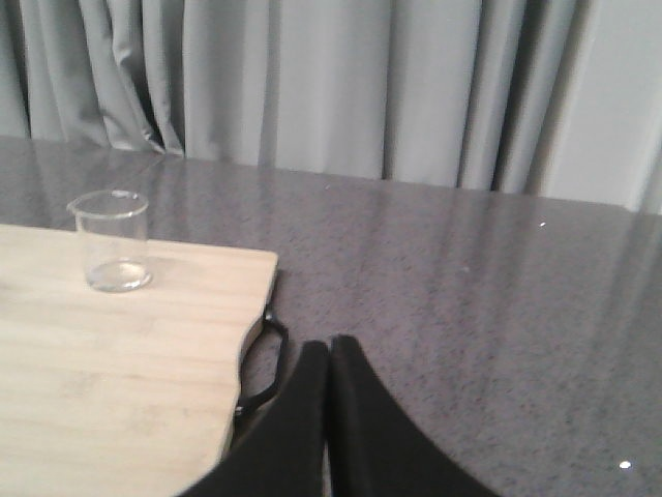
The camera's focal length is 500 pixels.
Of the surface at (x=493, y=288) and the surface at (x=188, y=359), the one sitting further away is the surface at (x=493, y=288).
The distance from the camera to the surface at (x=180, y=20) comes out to 0.689 metres.
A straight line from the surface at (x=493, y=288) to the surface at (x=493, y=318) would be 0.056 metres long.
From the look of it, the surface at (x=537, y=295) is 0.462 metres from the camera.
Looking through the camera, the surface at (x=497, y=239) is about 0.577 metres away.
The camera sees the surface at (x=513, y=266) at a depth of 0.514 metres.
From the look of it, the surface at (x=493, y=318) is 0.416 metres from the camera.
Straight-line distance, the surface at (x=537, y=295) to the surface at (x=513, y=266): 0.057 metres.
